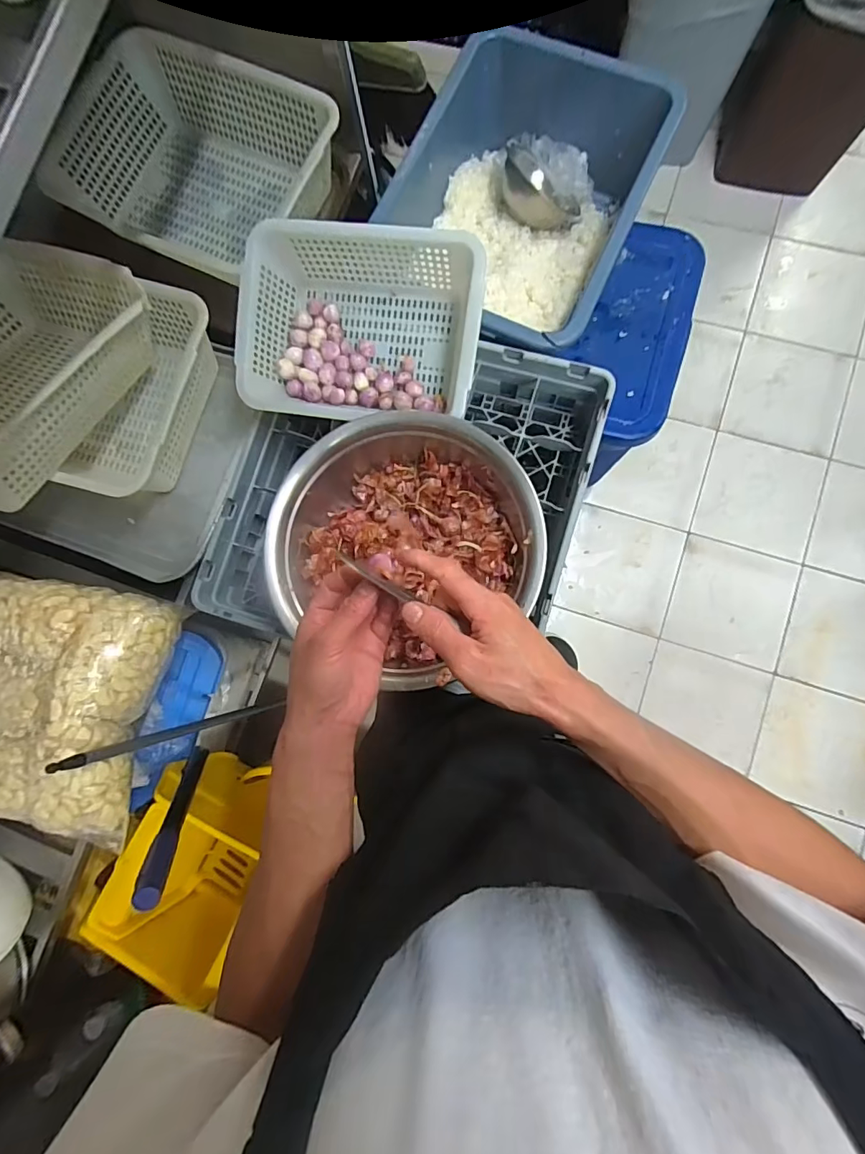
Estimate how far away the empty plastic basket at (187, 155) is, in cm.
75.9
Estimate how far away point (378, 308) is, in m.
0.599
